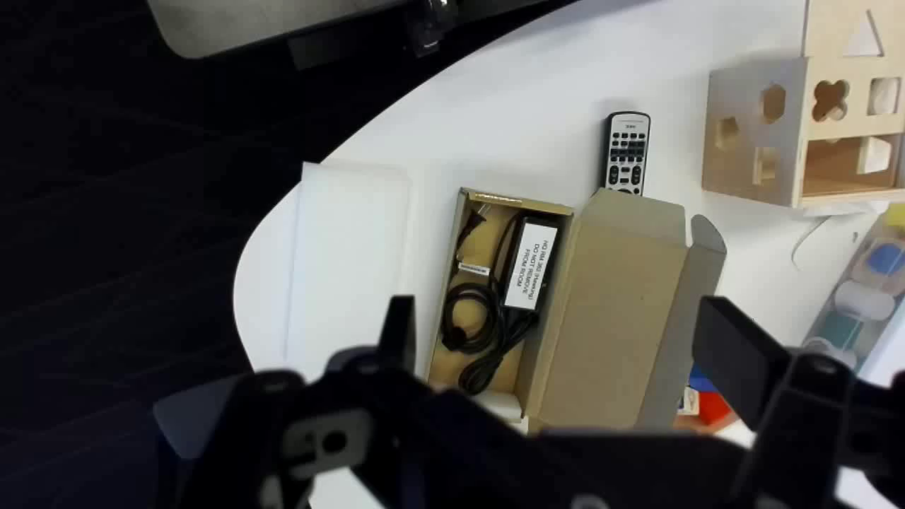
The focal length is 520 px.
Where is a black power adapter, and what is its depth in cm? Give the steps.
Location: (530, 266)
Edges: (459, 350), (556, 223)
Size in the image = √((556 − 459)² + (350 − 223)²) = 160 px
True size ≈ 18.8 cm
Distance from the camera = focal length × true size ÷ size in the image = 520 × 18.8 ÷ 160 = 61.1 cm
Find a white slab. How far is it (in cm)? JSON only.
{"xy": [349, 261], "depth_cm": 58.5}
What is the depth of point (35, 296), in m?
1.269
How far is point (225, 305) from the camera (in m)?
1.346
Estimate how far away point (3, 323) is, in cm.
127.3
